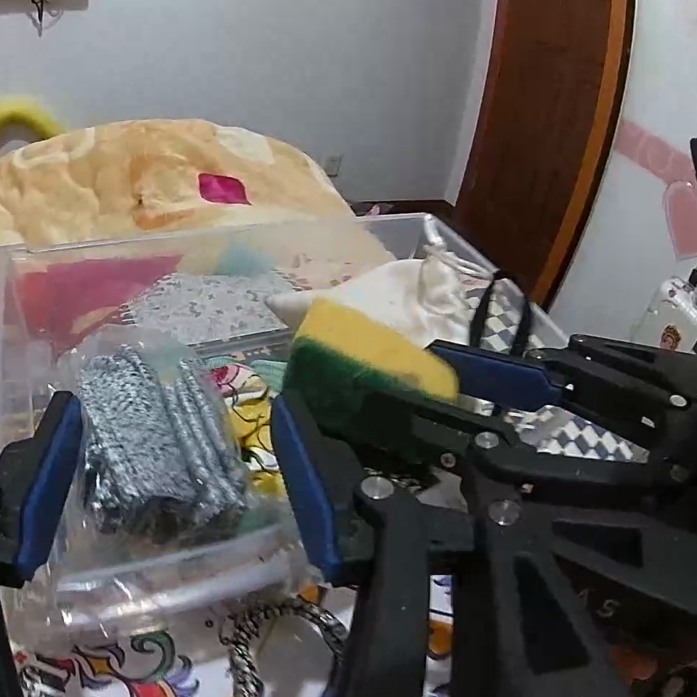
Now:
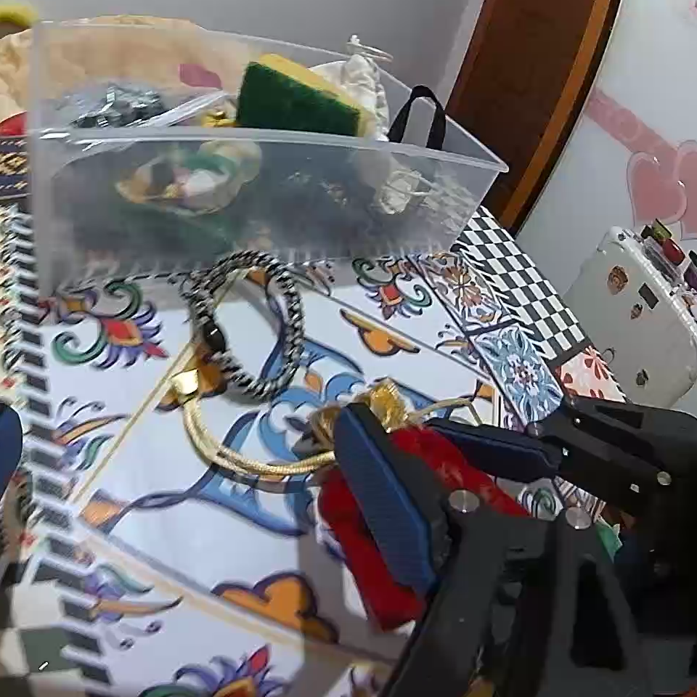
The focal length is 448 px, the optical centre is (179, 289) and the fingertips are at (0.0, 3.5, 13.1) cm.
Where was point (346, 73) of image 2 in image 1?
[424, 288]
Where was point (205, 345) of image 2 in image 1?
out of view
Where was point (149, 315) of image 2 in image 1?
[185, 672]
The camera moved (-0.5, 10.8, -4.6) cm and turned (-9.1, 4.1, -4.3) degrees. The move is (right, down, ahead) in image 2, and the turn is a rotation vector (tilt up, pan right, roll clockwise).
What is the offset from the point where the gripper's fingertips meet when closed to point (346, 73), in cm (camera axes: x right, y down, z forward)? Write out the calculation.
Match in image 1: (424, 288)
Lens distortion: too large to triangulate
Depth by eye ≈ 22.6 cm
Right of the camera ≈ 9.8 cm
Down from the camera ≈ -12.6 cm
From the fingertips = (right, down, depth) - fingertips = (9.8, -12.6, 22.6) - (0.0, 3.5, 13.1) = (9.8, -16.1, 9.5) cm
Would the fingertips close on that exact spot? no
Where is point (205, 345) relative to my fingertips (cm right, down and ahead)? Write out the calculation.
Match in image 1: out of view, so can't triangulate
Depth by eye ≈ 17.6 cm
Right of the camera = (x - centre x) * depth / focal length = (205 - 179) * 17.6 / 448 = 1.0 cm
Down from the camera = (y - centre y) * depth / focal length = (345 - 289) * 17.6 / 448 = 2.2 cm
From the fingertips = (right, down, depth) - fingertips = (1.0, 2.2, 17.6) - (0.0, 3.5, 13.1) = (1.0, -1.3, 4.5) cm
Would the fingertips close on that exact spot? no
